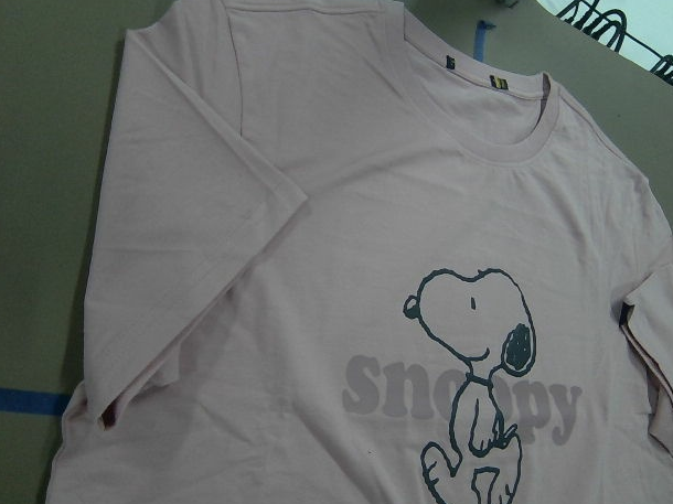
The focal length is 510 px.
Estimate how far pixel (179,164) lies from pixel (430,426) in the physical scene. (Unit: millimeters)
Pixel (179,164) lies at a distance from pixel (430,426) of about 227 mm.

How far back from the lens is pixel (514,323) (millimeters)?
The camera sees pixel (514,323) at a depth of 389 mm.

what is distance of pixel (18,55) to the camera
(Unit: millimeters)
The estimated depth of pixel (18,55) from the camera is 270 mm.

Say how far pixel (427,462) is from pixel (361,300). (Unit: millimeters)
In the real scene, pixel (427,462) and pixel (361,300) are separated by 112 mm, point to point.

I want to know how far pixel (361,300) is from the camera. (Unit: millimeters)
From where the picture was taken, pixel (361,300) is about 331 mm away.

